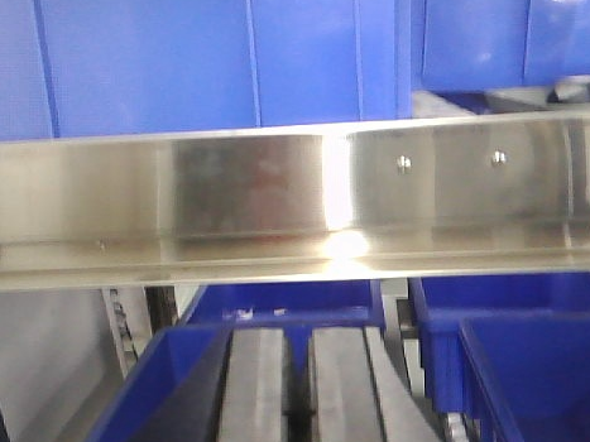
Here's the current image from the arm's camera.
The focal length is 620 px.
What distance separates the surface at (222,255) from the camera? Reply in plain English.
The distance between the lens and the surface at (222,255) is 39.2 centimeters.
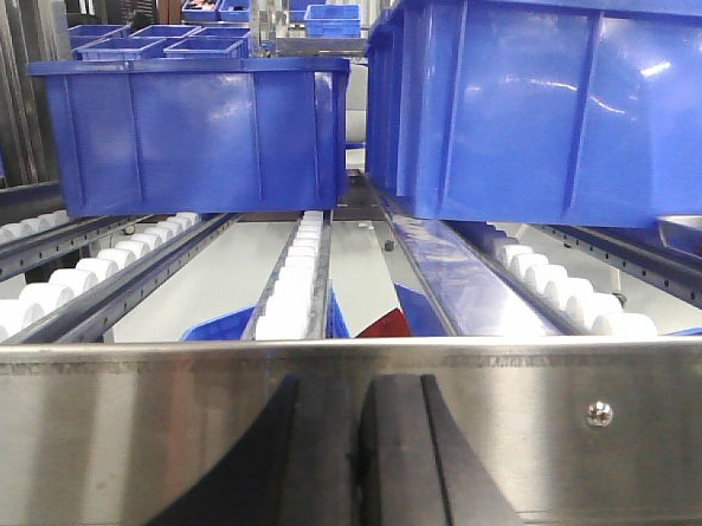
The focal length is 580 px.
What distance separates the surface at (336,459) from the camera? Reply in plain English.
The distance between the lens and the surface at (336,459) is 8.4 centimeters.
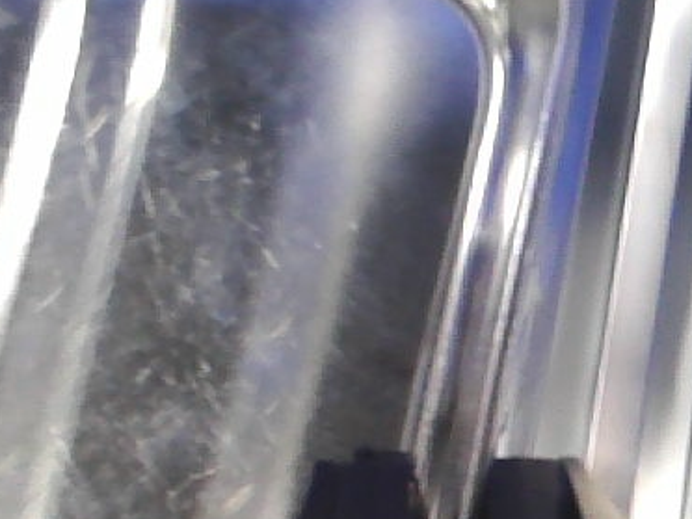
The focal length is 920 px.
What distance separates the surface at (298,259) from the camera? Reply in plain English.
The distance between the lens and the surface at (298,259) is 21.1 centimeters.
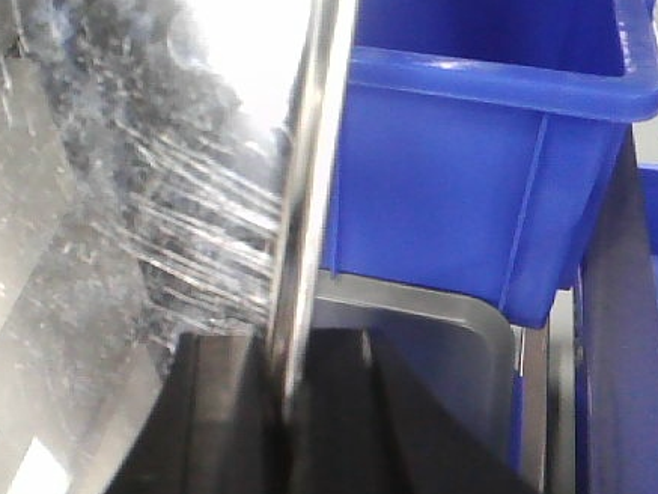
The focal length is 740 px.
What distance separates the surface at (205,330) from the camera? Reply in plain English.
The distance between the lens and the surface at (205,330) is 14.0 centimeters.
